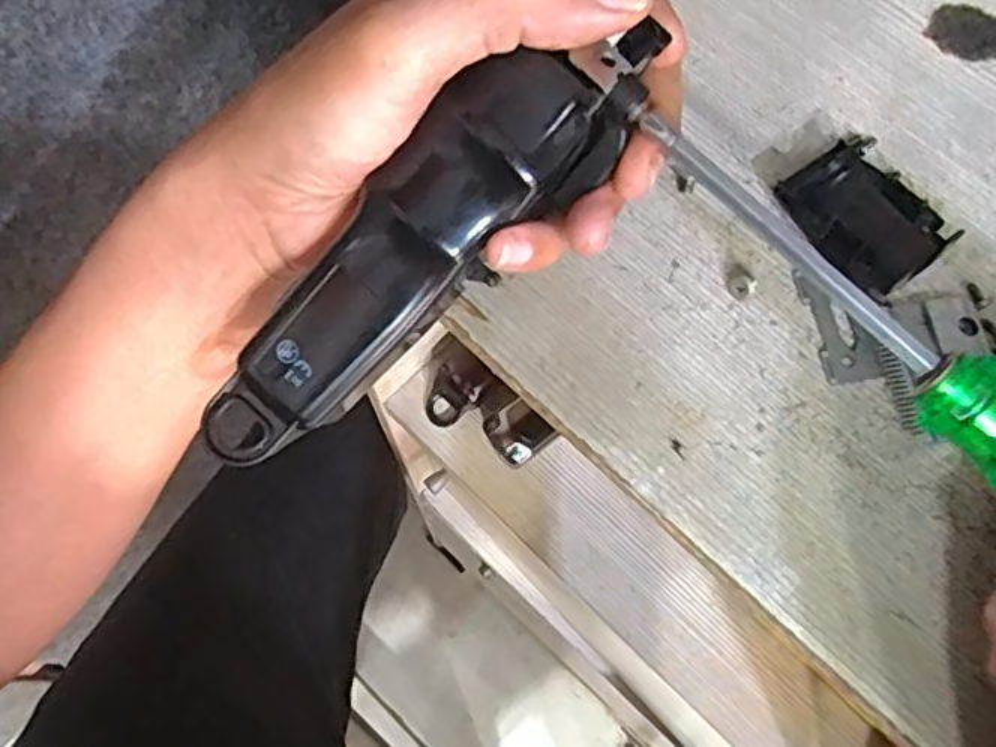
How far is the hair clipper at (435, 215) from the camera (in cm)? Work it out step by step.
Edges: (202, 433), (660, 24)
Actual span ~ 18.4 cm
Span in pixels = sqrt((660 - 202)**2 + (433 - 24)**2) = 614 px
Focal length ~ 840 px
Depth = focal length * actual span / span in pixels = 840 * 18.4 / 614 = 25.2 cm
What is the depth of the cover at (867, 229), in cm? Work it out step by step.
Edges: (810, 161), (920, 272)
Actual span ~ 5.2 cm
Span in pixels = sqrt((920 - 810)**2 + (272 - 161)**2) = 156 px
Depth = focal length * actual span / span in pixels = 840 * 5.2 / 156 = 28.0 cm
